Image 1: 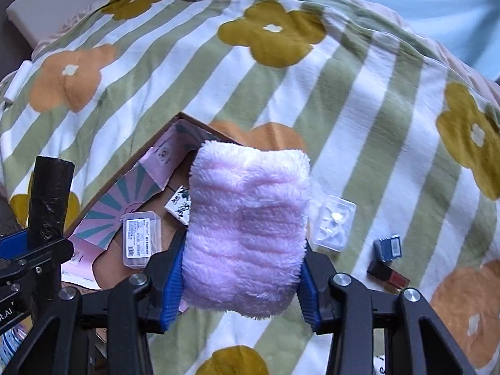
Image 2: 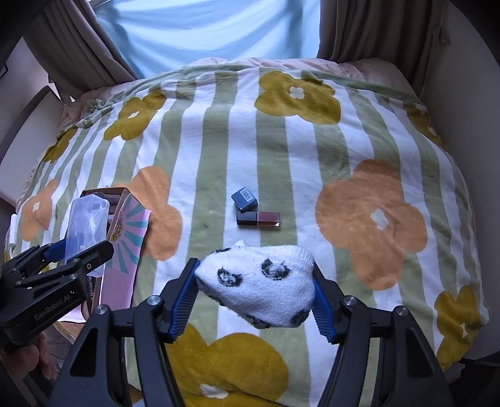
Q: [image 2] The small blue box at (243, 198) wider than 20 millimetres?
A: yes
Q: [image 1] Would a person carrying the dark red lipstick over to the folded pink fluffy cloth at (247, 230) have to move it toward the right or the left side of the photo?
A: left
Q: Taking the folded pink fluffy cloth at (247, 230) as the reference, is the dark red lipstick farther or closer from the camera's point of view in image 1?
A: farther
